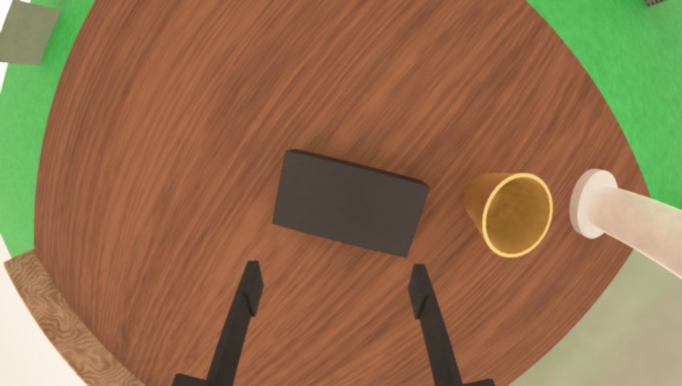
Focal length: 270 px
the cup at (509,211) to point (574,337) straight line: 50.0 centimeters
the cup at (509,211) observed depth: 24.7 centimeters
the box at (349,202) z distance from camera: 24.2 centimeters
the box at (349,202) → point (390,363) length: 25.2 centimeters
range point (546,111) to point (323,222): 27.8 centimeters
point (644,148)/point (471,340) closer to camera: Point (471,340)
